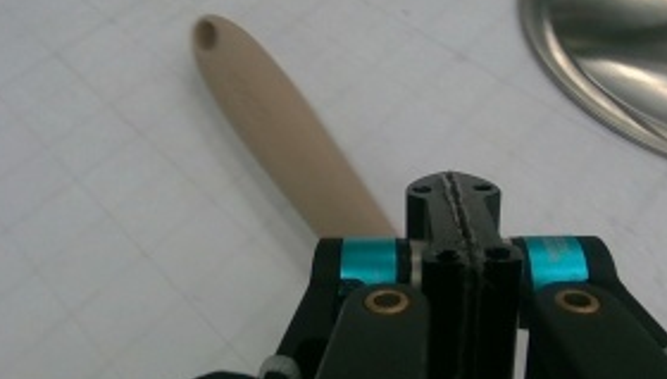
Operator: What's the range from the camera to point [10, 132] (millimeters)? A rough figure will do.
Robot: Approximately 187 mm.
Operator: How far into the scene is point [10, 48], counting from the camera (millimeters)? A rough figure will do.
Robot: Maybe 211 mm.
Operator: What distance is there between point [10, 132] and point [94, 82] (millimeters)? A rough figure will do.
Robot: My estimate is 31 mm.
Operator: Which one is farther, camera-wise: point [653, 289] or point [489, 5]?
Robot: Point [489, 5] is further away.
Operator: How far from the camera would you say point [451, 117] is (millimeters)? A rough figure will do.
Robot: It's roughly 163 mm from the lens.
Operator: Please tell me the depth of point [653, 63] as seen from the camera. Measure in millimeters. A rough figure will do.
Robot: 157 mm from the camera.
